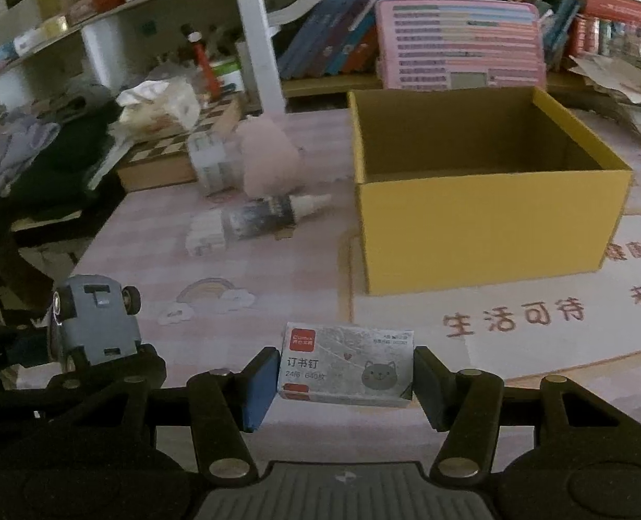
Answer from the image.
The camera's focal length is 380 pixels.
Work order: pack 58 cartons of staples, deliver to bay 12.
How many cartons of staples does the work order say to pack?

58 cartons

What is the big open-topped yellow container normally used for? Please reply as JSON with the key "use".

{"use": "holding and storing items"}

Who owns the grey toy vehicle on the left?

The photo can't tell me who owns it.

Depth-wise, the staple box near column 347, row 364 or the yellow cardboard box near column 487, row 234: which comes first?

the staple box

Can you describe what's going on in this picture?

A two-fingered gripper is positioned around a small carton with a cat face on it, on a cluttered table with an open yellow box, a toy vehicle and shelves of books behind.

